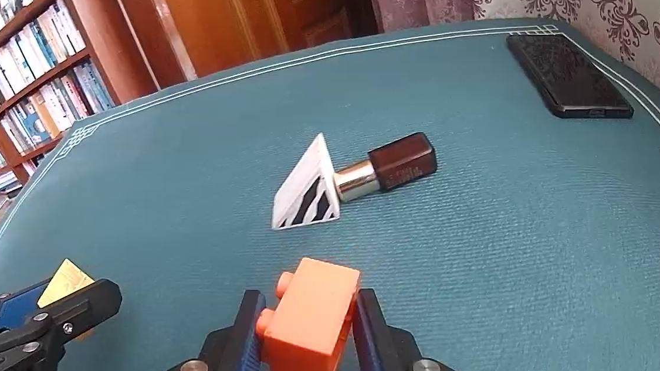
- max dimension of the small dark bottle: 5.9 cm.
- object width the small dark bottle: 2.5 cm.
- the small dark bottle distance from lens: 19.3 cm.
